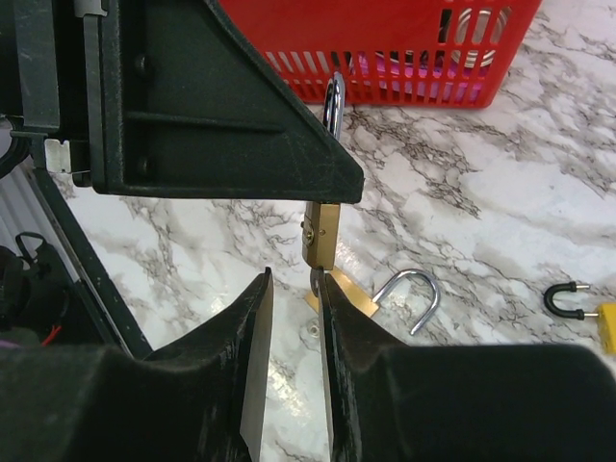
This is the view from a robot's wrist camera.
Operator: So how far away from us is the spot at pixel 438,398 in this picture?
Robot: 0.031 m
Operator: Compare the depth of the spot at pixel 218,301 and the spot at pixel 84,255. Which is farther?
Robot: the spot at pixel 84,255
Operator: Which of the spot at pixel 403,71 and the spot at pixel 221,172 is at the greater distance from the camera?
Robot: the spot at pixel 403,71
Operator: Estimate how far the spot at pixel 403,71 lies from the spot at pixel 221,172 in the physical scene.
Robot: 0.339 m
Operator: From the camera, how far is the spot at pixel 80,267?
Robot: 0.524 m
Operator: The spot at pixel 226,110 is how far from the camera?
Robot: 0.120 m
